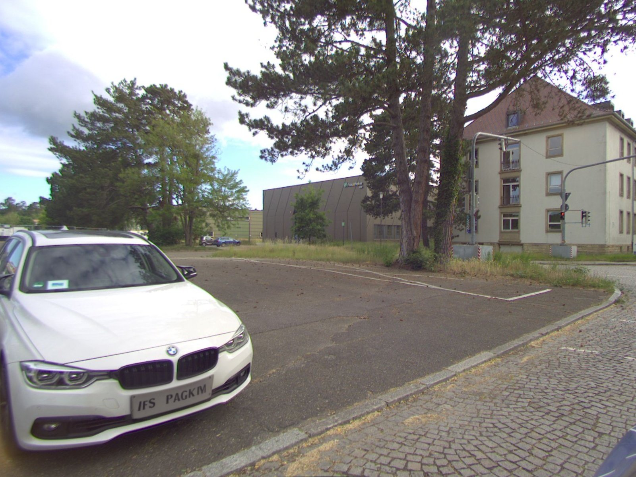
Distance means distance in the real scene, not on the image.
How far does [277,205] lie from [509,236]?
42746mm

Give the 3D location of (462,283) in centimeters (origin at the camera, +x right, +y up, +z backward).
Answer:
(427, -128, -1156)

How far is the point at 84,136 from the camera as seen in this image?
4292cm

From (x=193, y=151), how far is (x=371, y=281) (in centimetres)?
3112

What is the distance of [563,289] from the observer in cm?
1067

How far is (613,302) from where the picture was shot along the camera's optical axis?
30.2ft

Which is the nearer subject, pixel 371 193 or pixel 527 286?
pixel 527 286

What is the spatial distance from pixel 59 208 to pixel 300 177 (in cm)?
4045

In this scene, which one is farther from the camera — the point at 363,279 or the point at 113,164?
the point at 113,164

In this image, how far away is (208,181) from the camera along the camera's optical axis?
41112 mm

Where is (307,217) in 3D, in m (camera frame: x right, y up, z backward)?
(-1.15, 2.26, -43.91)

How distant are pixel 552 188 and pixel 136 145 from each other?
42691 millimetres

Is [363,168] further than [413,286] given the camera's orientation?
Yes

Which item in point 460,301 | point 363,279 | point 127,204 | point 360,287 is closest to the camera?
point 460,301

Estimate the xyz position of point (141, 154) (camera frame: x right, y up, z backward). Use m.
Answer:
(-18.92, 8.70, -42.62)

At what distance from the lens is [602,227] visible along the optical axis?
112ft

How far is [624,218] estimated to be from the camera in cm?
3776

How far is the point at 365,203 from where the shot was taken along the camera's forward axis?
142 ft

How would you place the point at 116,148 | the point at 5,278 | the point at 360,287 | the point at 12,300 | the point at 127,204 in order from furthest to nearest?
the point at 127,204, the point at 116,148, the point at 360,287, the point at 5,278, the point at 12,300

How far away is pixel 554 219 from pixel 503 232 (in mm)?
4942

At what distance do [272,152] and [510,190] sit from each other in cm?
3453

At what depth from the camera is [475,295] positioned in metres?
9.54

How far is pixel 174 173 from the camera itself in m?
36.2
